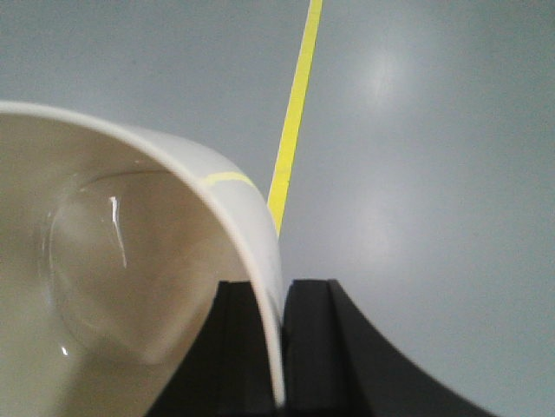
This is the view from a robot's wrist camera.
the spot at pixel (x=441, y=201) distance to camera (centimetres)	131.9
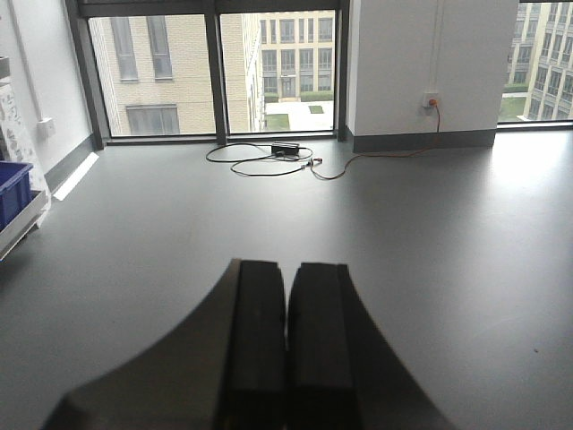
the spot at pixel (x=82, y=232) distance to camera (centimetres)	195.1
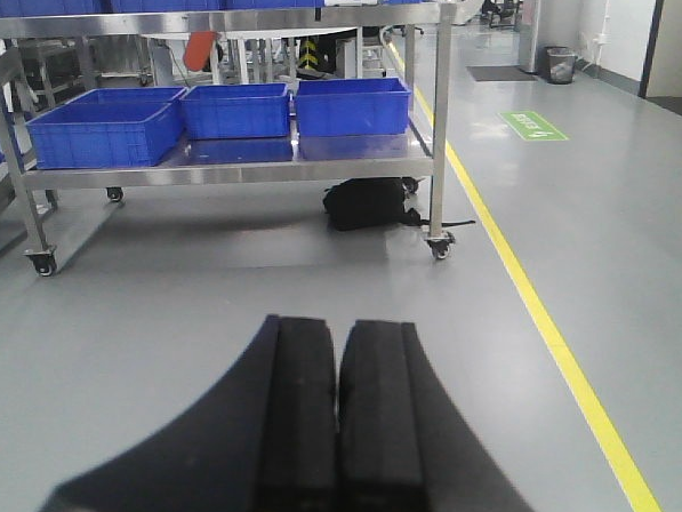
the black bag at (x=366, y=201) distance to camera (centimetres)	222.9
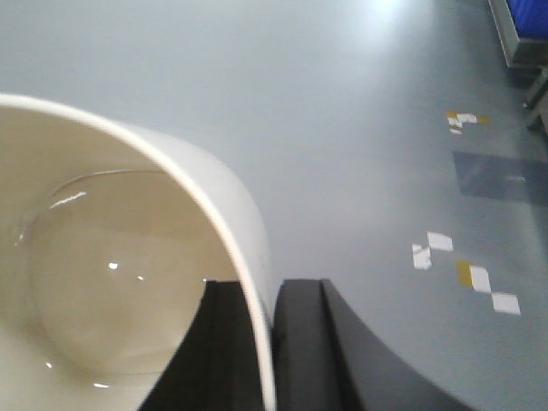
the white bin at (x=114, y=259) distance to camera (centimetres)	17.9
